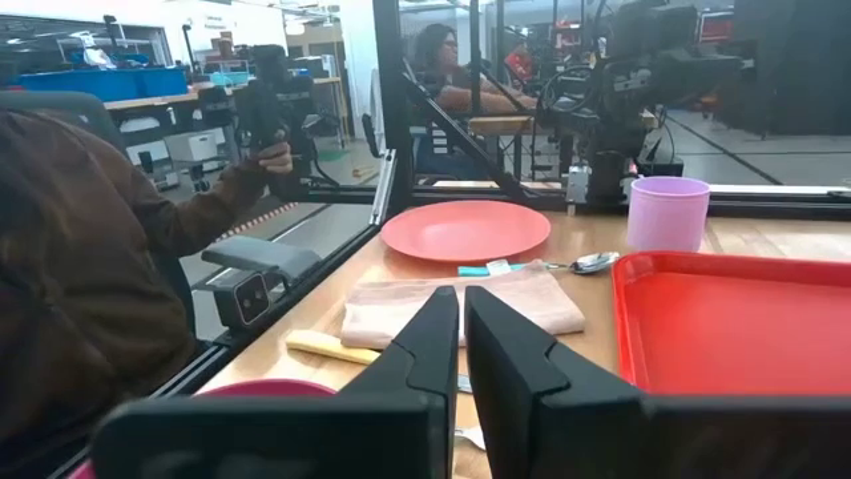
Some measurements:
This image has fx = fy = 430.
* **shift to point the jaws at the tray at (734, 321) (centimeters; positive means left and down):** -28.0, 15.8
* **gripper approach distance the tray at (734, 321) (centimeters):** 25.3
